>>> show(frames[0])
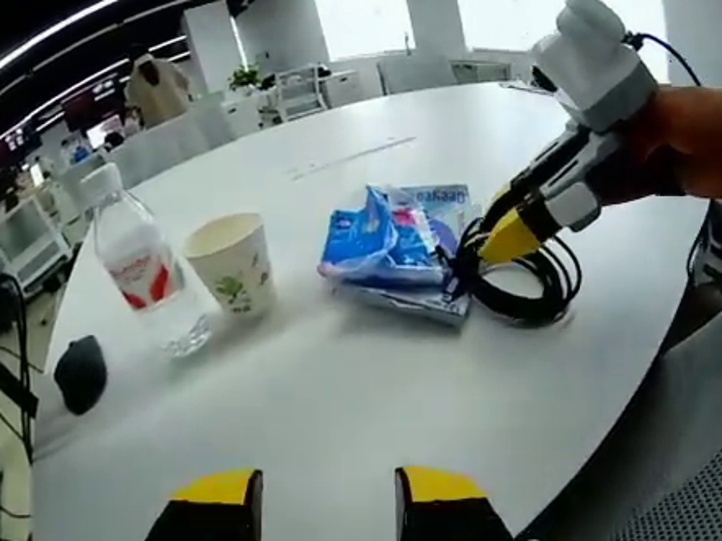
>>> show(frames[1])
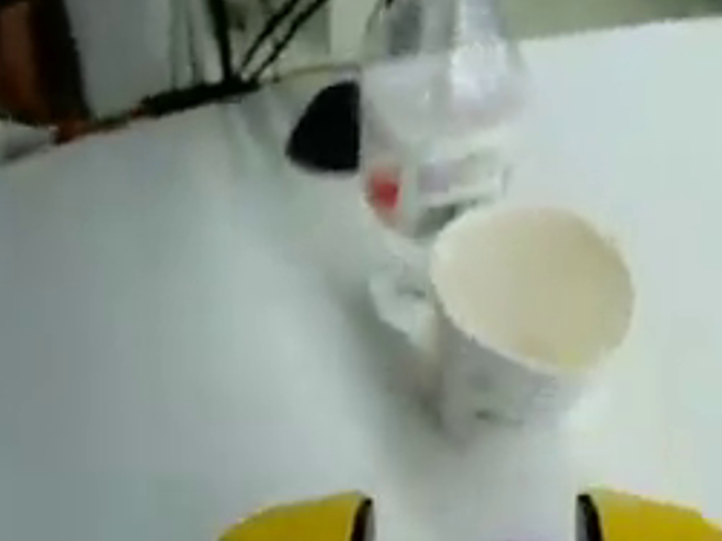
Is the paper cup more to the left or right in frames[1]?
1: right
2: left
1

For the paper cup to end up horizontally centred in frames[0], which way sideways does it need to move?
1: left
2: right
2

